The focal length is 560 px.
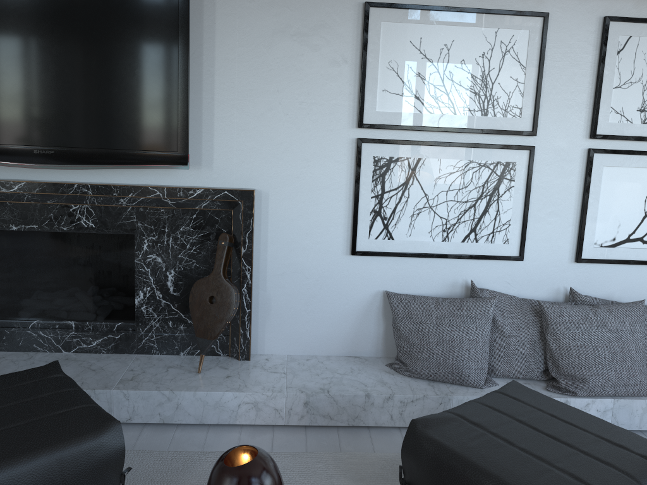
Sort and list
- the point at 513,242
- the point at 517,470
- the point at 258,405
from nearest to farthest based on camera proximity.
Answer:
the point at 517,470 → the point at 258,405 → the point at 513,242

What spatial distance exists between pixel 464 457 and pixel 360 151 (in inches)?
53.5

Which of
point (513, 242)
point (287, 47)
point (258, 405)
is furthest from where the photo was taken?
point (513, 242)

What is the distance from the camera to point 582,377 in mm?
2286

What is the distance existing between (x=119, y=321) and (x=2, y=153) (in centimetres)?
86

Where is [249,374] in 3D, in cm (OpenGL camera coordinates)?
(-31, -65, -237)

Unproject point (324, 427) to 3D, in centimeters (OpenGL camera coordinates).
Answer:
(0, -84, -226)

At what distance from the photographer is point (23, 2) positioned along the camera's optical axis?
7.15 feet

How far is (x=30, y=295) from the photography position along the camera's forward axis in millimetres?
2494

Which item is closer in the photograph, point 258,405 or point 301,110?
point 258,405

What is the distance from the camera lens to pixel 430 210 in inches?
98.5

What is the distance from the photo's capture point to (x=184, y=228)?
2437 millimetres

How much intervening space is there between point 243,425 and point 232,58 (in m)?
1.52

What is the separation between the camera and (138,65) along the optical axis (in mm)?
2237

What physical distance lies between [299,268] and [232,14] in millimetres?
1127

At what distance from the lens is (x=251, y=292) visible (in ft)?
8.04

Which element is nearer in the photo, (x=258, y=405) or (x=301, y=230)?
(x=258, y=405)

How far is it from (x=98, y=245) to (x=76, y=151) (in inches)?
17.4

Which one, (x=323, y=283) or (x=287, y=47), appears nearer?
(x=287, y=47)

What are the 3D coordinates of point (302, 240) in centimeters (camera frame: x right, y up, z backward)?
(-9, -9, -251)

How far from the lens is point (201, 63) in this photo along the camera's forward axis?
7.76 feet

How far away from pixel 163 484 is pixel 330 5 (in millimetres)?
1931

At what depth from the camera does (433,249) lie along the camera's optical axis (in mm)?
2530
